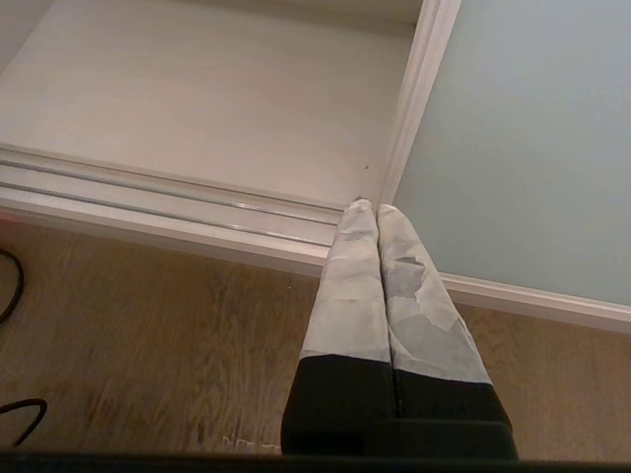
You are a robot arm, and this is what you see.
Tell me the distance from the viewpoint to the point at <215, 391>. Use a full sentence. -> Looking through the camera, the point at <215, 391> is about 642 millimetres away.
Please report the distance between the lens and the point at <569, 161>. Use a full sentence. -> The range from the camera to the point at <569, 161> is 379 millimetres.
Tell me if the point at <259, 189> is beyond 1000 millimetres from the camera. -> No
depth of the point at <561, 369>
Use a full sentence. -> The z-distance from the camera to the point at <561, 369> is 667 millimetres.
